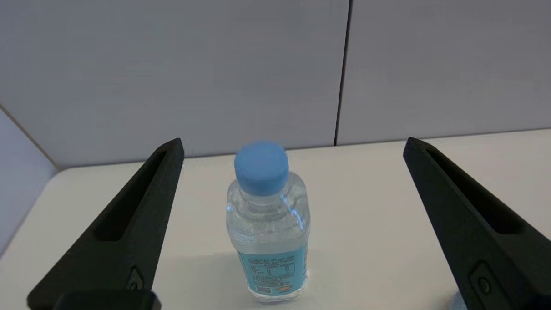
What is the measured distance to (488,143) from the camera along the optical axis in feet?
1.369

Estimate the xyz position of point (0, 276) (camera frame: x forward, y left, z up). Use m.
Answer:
(0.317, 0.301, -0.133)

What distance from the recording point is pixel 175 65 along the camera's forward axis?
0.325m

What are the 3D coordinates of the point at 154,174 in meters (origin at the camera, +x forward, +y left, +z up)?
(0.098, 0.041, -0.007)

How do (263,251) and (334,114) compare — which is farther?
(334,114)

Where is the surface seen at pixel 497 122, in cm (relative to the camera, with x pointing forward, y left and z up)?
(41.6, -31.7, 4.6)

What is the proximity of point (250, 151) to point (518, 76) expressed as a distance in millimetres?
381

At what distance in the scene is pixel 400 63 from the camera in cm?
34.0

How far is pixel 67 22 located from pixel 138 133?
14.7 centimetres

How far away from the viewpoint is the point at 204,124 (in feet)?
1.274

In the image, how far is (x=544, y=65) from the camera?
356 millimetres

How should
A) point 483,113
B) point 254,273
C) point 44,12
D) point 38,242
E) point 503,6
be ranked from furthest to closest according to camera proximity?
point 483,113, point 38,242, point 503,6, point 44,12, point 254,273

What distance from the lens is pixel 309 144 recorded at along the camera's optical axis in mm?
424

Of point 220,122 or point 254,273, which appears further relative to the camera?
point 220,122

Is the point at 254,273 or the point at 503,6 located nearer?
the point at 254,273

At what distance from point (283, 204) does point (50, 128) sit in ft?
1.170

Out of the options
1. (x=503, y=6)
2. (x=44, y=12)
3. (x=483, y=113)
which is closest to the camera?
(x=44, y=12)

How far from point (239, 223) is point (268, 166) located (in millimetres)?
48

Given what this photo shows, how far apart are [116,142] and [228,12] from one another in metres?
0.239

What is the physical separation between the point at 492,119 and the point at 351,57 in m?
0.243

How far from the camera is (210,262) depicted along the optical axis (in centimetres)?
31.5

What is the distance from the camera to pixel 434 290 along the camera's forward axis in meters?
0.281

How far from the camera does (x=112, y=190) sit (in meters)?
0.394
